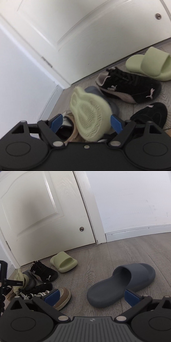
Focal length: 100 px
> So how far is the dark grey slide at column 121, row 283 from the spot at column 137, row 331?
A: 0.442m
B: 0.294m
B: 0.294m
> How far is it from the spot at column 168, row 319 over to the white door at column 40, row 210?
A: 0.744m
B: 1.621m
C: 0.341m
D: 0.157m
A: 0.744m
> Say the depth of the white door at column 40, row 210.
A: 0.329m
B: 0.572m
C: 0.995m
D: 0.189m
B: 0.572m
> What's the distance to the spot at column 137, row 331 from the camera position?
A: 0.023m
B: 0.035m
B: 0.035m
